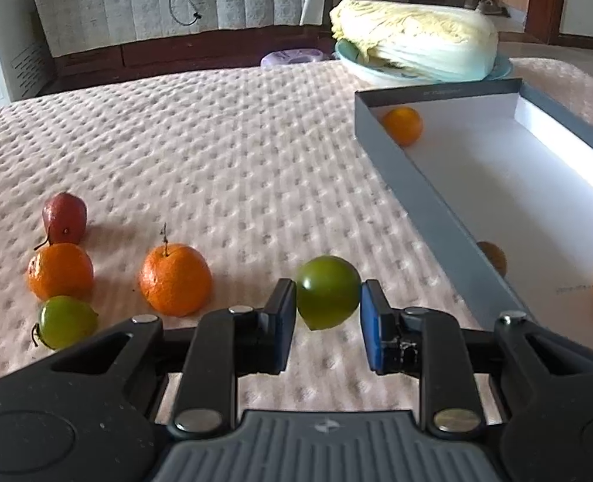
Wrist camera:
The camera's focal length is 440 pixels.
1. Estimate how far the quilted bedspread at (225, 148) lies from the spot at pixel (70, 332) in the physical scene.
20.8cm
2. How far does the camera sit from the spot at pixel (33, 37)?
153.5cm
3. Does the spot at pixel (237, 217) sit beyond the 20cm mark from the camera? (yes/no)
yes
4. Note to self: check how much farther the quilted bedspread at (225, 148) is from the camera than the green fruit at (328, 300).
20.5cm
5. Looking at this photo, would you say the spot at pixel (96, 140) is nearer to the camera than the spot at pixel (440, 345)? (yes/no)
no
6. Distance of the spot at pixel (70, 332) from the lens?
20.1cm
